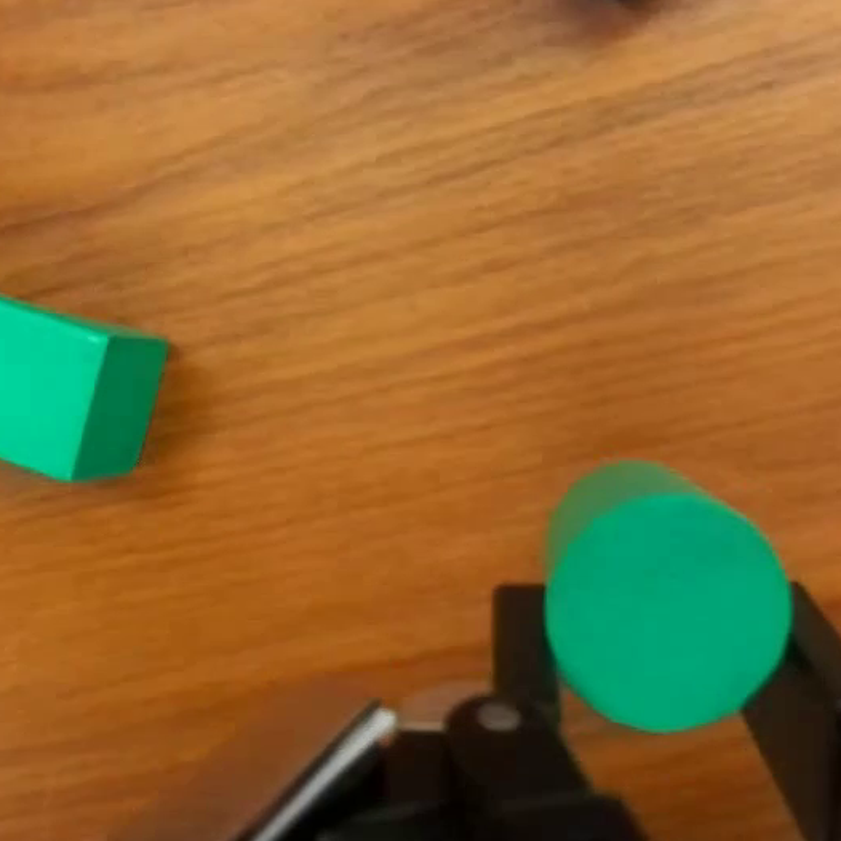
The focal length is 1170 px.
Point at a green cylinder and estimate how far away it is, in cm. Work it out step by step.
Position in the image: (667, 600)
Edge pixels: (589, 704), (721, 502)
Span in pixels = √((721 − 589)² + (704 − 502)²) = 241 px
True span ≈ 3.1 cm
Distance from the camera = focal length × true span / span in pixels = 1170 × 3.1 / 241 = 15.0 cm
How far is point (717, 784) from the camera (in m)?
0.24
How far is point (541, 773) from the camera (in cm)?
11.4
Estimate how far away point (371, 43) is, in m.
0.23
